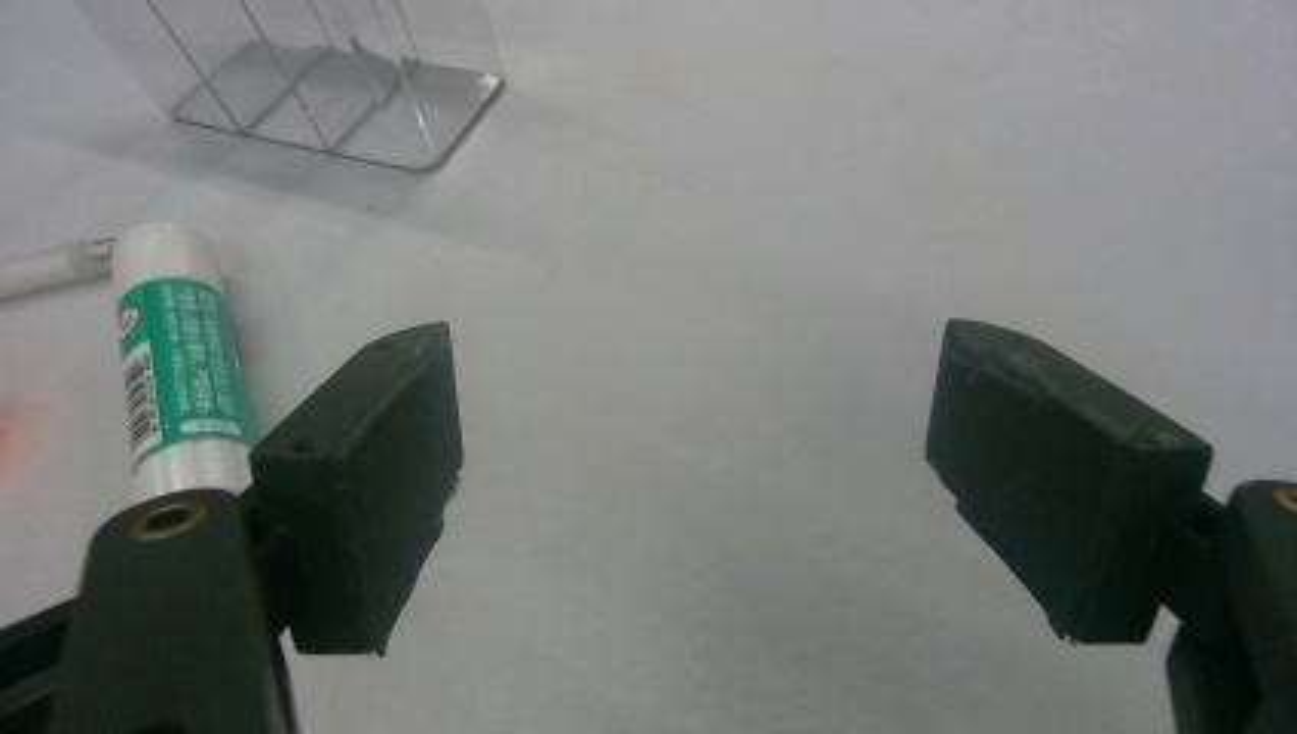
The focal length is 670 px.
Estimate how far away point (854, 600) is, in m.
0.141
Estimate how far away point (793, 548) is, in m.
0.148
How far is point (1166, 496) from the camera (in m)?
0.070
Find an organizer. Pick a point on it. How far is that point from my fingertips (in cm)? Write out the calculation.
Where the fingertips would meet: pixel (699, 417), depth ≈ 11.2 cm
Organizer: pixel (362, 81), depth ≈ 19.9 cm
Ahead = object depth − fingertip depth = 19.9 − 11.2 = 8.7 cm
Right of the fingertips ≈ -9.5 cm
Down from the fingertips ≈ -9.5 cm
Total distance = √(ahead² + right² + down²) = √(8.7² + (-9.5)² + (-9.5)²) = 16.0 cm
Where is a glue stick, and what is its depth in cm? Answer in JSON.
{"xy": [188, 402], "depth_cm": 15.4}
